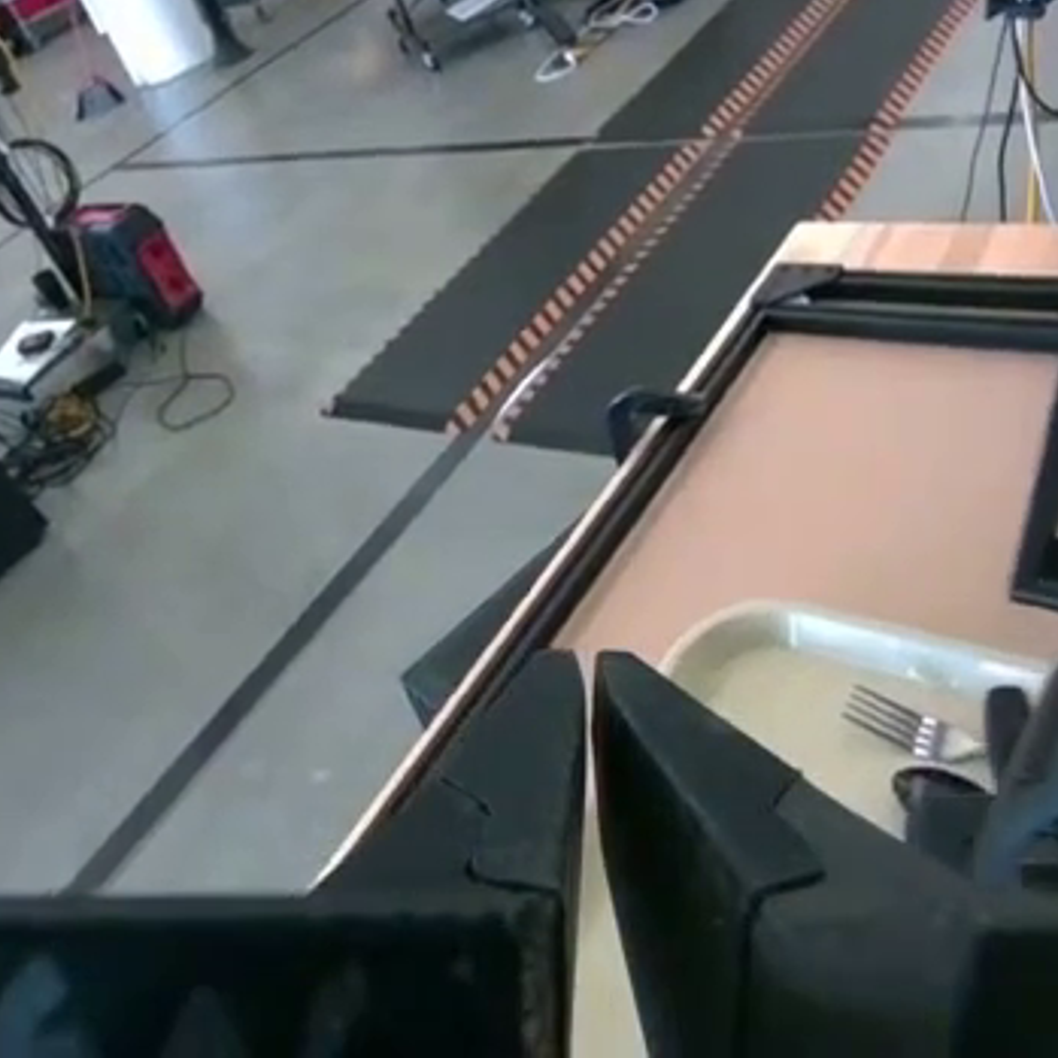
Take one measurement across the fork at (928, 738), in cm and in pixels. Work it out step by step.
Physical span: about 6.8 cm
Edges: (850, 704), (972, 757)
Span in pixels = sqrt((972 - 850)^2 + (757 - 704)^2) = 133 px
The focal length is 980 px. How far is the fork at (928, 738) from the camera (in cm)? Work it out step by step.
Distance from the camera = focal length * physical span / span in pixels = 980 * 6.8 / 133 = 50.1 cm
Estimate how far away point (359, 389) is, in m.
3.113
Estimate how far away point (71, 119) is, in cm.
587.7
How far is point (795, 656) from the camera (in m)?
0.602
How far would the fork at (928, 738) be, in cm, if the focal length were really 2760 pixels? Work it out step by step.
Distance from the camera = focal length * physical span / span in pixels = 2760 * 6.8 / 133 = 141.1 cm
